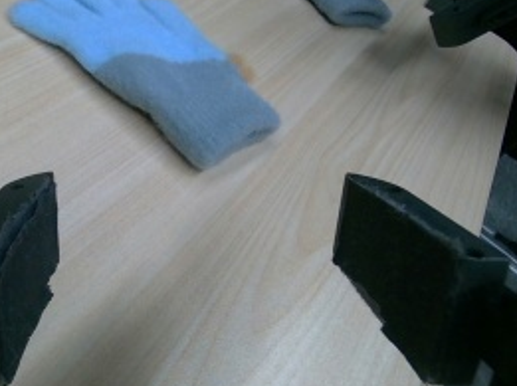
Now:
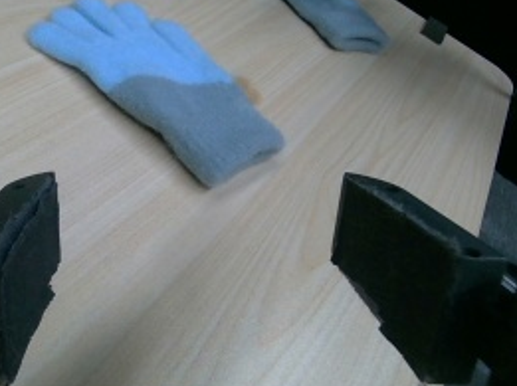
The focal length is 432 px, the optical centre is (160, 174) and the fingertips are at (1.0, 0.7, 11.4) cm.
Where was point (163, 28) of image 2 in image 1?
[152, 5]
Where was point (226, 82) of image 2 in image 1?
[219, 59]
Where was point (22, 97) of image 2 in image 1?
[3, 79]
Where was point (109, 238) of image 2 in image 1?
[95, 224]
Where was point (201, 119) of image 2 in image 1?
[191, 99]
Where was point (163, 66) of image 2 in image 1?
[152, 44]
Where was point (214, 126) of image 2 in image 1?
[205, 105]
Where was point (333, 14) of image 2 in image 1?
out of view
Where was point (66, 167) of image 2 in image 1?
[49, 151]
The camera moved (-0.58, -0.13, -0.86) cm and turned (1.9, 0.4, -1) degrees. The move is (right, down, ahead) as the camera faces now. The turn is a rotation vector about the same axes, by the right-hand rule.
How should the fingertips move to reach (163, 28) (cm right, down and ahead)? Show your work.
In image 1: (152, 5)
Lens distortion: small
Corrected for the turn = (152, 5) rotated by (-1.9, -0.4, 1) degrees = (152, 21)
Shift in x = 152 - 163 = -11 px
Pixels from centre = 152 - 160 = -8 px
Depth = (focal length * move right - pixels from centre * move ahead) / shift = (432 * (-0.58) - (-8) * (-0.86)) / (-11) = (-250.56 - 6.88) / (-11) = -257.44 / (-11) = 23.4 cm
Right of the camera = (x - centre x) * depth / focal length = (163 - 160) * 23.4 / 432 = 0.2 cm
Down from the camera = (y - centre y) * depth / focal length = (28 - 174) * 23.4 / 432 = -7.9 cm
Offset = (right, down, depth) - fingertips = (0.2, -7.9, 23.4) - (1.0, 0.7, 11.4) = (-0.8, -8.6, 12.0) cm
Between the fingers? no
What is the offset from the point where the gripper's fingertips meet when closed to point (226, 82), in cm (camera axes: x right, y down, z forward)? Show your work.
In image 1: (219, 59)
Lens distortion: small
Corrected for the turn = (219, 59) rotated by (-1.9, -0.4, 1) degrees = (217, 75)
Shift in x = 217 - 226 = -9 px, too small to triangulate
Depth ≈ 22.5 cm
Right of the camera = (x - centre x) * depth / focal length = (226 - 160) * 22.5 / 432 = 3.4 cm
Down from the camera = (y - centre y) * depth / focal length = (82 - 174) * 22.5 / 432 = -4.8 cm
Offset = (right, down, depth) - fingertips = (3.4, -4.8, 22.5) - (1.0, 0.7, 11.4) = (2.4, -5.5, 11.1) cm
Between the fingers? no
